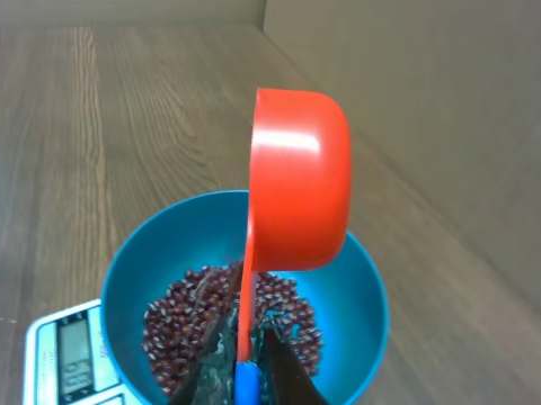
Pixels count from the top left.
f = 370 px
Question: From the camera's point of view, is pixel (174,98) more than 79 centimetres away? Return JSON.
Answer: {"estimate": false}

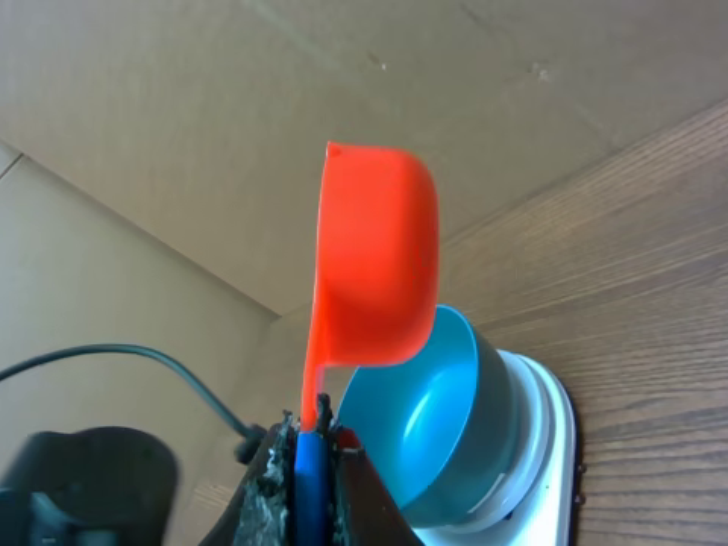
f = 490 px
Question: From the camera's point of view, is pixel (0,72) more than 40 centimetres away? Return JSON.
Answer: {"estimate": true}

